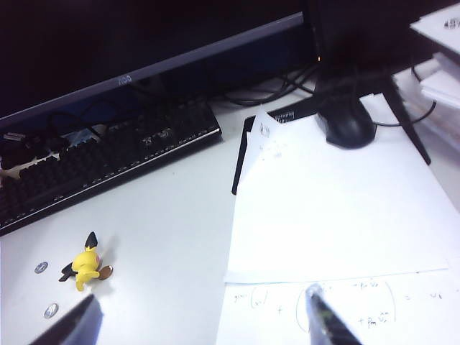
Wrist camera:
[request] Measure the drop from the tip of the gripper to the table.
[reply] approximately 21.3 cm
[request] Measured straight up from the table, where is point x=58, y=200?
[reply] approximately 2.1 cm
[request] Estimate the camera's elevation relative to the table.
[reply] approximately 29.6 cm
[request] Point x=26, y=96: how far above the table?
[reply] approximately 16.4 cm
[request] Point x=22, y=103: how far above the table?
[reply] approximately 15.4 cm
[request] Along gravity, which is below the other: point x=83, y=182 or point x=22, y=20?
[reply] point x=83, y=182
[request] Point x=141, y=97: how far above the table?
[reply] approximately 7.1 cm
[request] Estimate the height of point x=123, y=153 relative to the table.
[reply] approximately 3.8 cm
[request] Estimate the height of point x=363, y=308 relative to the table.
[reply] approximately 0.0 cm
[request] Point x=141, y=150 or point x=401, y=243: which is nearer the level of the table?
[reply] point x=401, y=243
